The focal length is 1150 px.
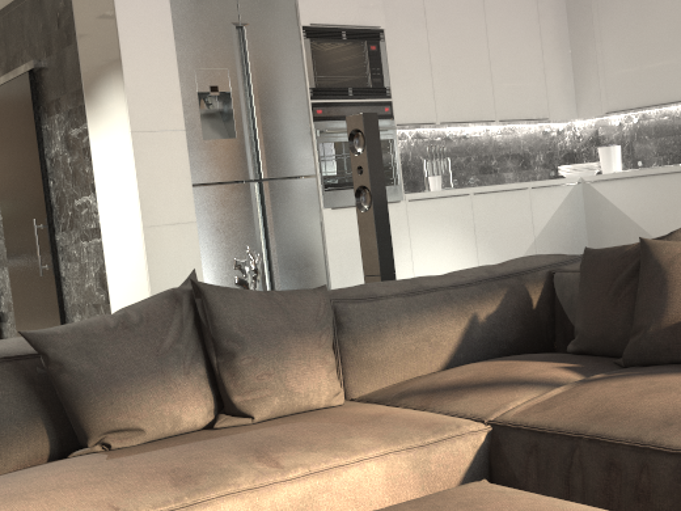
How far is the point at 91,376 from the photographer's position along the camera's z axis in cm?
286

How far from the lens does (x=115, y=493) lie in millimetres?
2437

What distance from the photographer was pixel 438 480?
105 inches

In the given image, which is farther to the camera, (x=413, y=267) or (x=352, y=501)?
(x=413, y=267)

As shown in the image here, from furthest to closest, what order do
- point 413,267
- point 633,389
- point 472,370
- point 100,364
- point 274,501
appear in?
point 413,267 > point 472,370 > point 100,364 > point 633,389 > point 274,501

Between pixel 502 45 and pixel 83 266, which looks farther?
pixel 502 45

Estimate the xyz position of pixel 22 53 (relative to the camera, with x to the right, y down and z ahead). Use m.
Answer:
(-2.00, -1.29, 7.73)

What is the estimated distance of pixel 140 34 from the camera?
640 centimetres

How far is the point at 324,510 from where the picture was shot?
252cm

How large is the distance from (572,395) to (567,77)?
6650mm

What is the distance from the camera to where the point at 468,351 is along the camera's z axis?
3.55 m

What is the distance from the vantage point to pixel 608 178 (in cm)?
850

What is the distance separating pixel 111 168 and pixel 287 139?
1.02 meters

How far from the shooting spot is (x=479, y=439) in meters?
2.74

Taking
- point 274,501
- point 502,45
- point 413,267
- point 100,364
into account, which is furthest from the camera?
point 502,45

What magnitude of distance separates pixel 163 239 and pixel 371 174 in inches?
100

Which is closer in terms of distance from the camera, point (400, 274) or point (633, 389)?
point (633, 389)

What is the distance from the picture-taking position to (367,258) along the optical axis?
4175 mm

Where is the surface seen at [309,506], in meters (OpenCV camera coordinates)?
(-0.06, 0.54, 2.51)

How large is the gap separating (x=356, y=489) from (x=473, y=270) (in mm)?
1344

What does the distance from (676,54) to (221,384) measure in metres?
6.28

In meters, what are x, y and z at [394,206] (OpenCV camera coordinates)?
(0.36, -0.32, 7.48)

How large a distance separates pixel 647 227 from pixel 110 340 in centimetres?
606
